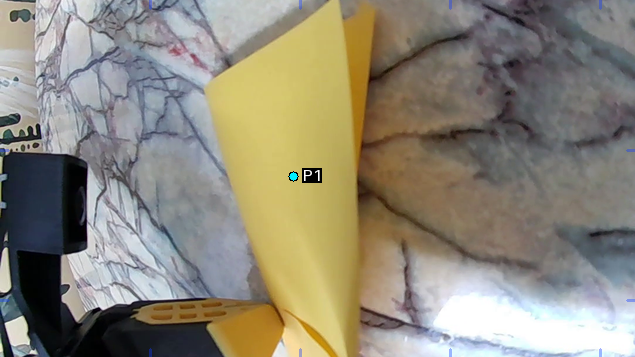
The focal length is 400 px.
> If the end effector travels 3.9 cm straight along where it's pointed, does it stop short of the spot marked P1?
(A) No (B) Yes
(B)
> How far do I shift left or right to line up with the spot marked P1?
Left: 2 cm
